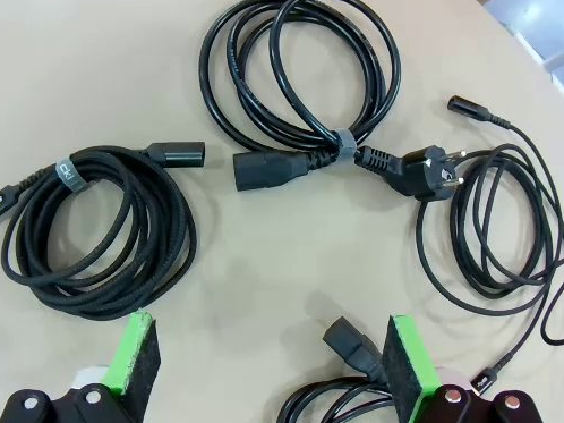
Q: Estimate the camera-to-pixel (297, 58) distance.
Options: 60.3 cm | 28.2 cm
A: 28.2 cm
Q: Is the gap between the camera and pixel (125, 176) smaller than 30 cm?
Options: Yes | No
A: Yes
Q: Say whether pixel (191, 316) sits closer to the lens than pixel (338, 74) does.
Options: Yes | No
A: Yes
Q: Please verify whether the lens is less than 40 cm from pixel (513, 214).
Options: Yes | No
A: Yes
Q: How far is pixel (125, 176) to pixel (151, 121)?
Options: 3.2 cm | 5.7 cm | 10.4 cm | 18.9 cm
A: 5.7 cm
